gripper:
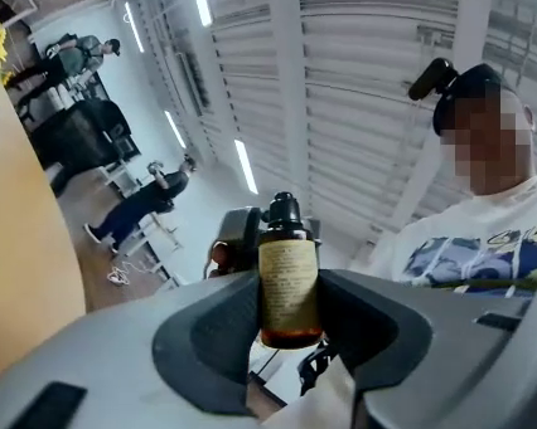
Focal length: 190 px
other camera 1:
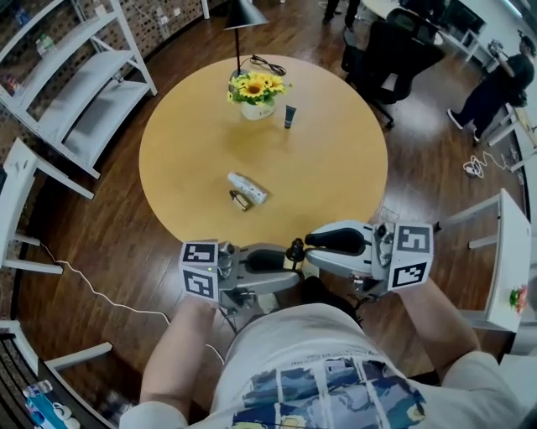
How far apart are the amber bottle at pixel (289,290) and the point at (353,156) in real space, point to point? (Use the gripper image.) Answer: approx. 2.67 m
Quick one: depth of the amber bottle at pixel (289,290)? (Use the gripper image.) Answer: approx. 0.10 m
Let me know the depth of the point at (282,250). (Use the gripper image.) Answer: approx. 0.10 m
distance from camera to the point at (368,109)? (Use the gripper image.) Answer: approx. 1.75 m
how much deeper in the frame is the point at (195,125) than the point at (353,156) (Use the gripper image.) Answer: approx. 2.12 m
